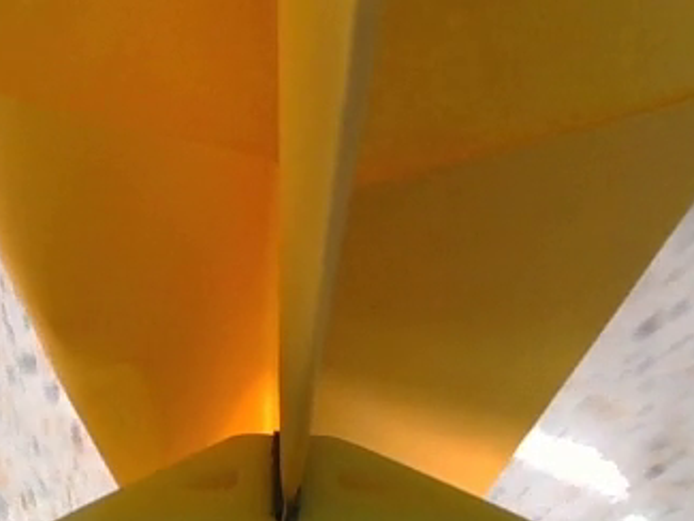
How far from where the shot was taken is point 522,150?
72 mm

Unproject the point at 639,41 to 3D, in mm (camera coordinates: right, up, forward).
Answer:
(25, 19, 72)

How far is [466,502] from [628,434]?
8.9cm

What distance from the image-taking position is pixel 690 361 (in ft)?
0.49

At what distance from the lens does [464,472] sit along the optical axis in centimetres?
11.8

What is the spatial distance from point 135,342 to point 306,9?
0.143ft

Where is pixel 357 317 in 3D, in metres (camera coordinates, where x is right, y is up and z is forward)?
(0.001, -0.005, 0.083)

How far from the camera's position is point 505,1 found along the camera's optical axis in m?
0.07

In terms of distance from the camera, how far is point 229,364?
0.304 ft

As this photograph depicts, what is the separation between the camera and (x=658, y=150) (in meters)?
0.08

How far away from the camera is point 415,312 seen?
3.36 inches

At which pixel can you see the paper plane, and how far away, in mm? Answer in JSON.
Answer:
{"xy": [340, 13], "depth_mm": 65}

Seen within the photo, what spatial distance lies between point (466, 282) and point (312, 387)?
1.8 centimetres

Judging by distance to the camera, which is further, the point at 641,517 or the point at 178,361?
the point at 641,517

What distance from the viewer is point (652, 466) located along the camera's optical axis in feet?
0.52

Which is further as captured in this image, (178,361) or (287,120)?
(178,361)

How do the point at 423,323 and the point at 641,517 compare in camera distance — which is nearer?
the point at 423,323

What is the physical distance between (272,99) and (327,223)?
0.01m
